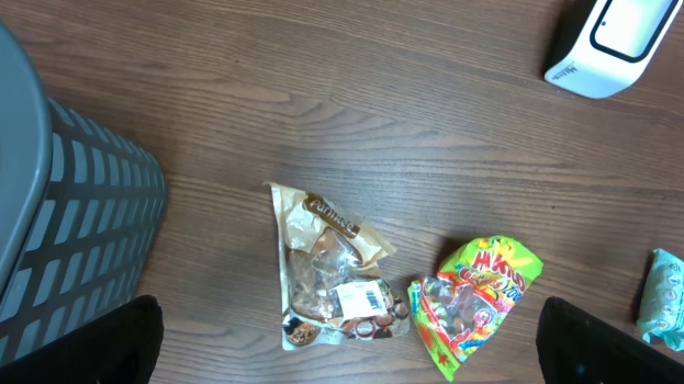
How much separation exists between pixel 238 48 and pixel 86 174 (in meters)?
0.260

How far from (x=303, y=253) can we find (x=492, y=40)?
1.169 ft

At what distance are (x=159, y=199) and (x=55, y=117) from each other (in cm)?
18.8

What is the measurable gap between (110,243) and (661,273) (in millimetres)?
618

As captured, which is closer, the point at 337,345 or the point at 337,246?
the point at 337,246

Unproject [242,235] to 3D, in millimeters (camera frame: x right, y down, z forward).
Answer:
(-117, 51, 420)

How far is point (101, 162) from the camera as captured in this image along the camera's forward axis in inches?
9.56

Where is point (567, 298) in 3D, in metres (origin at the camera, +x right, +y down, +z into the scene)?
(0.291, 0.138, 0.454)

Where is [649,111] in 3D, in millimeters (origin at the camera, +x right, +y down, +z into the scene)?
(411, -108, 467)

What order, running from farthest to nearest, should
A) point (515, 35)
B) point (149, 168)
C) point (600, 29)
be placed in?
point (515, 35) > point (600, 29) > point (149, 168)

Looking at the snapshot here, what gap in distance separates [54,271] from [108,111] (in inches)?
10.22

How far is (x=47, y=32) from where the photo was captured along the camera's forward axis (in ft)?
1.328

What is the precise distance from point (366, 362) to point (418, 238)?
0.536 feet

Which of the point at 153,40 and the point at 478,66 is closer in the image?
the point at 153,40

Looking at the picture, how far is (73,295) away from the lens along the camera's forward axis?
0.247m

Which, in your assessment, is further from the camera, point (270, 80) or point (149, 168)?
point (270, 80)

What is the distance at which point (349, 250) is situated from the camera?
1.303ft

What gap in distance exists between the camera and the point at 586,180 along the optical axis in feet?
1.503

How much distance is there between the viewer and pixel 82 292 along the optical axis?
26.2 centimetres

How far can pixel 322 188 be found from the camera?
429 millimetres

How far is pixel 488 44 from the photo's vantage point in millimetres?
449

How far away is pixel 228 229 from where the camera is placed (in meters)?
0.419

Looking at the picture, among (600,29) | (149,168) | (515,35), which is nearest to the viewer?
(149,168)
